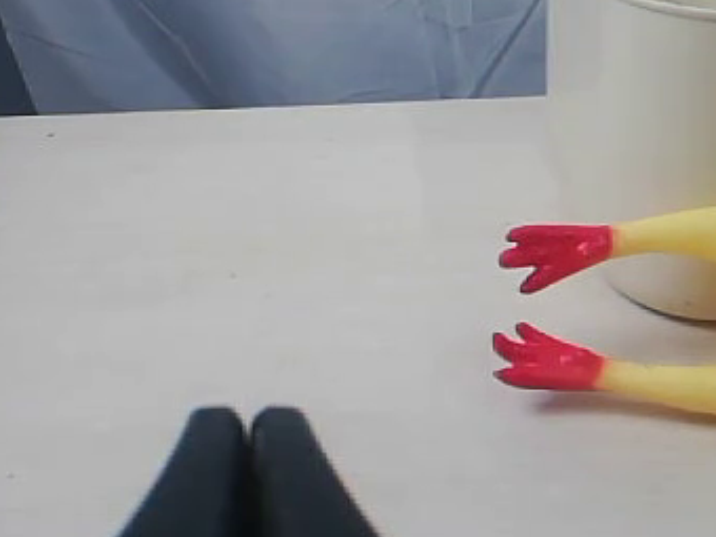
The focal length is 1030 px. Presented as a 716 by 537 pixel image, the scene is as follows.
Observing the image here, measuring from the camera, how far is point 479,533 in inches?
14.86

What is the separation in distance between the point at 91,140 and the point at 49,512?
330 millimetres

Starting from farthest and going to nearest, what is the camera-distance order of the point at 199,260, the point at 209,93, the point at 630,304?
the point at 209,93, the point at 199,260, the point at 630,304

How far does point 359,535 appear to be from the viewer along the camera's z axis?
90mm

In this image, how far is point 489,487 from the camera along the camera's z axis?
0.396 meters

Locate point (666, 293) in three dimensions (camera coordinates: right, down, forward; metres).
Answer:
(0.132, 0.010, 0.473)

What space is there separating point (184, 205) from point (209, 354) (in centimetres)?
14.3

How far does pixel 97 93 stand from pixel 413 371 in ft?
2.102

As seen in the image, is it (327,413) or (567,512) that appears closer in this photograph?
(567,512)

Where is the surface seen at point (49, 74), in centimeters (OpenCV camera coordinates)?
(-30.1, -18.9, 98.0)

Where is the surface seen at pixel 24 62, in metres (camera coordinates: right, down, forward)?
(-0.324, -0.200, 0.972)

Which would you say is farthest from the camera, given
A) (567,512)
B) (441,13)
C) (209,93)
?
(209,93)

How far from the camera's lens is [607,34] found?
0.432 meters

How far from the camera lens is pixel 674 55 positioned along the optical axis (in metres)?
0.408

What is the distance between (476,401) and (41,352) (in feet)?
0.640

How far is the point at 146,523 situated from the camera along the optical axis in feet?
0.291

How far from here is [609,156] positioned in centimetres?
45.7

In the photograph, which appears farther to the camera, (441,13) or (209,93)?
(209,93)

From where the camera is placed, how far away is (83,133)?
668 millimetres

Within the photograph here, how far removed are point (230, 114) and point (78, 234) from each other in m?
0.174

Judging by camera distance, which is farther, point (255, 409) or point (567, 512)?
point (255, 409)

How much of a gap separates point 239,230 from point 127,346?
0.363 feet

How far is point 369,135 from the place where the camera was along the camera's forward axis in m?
0.655
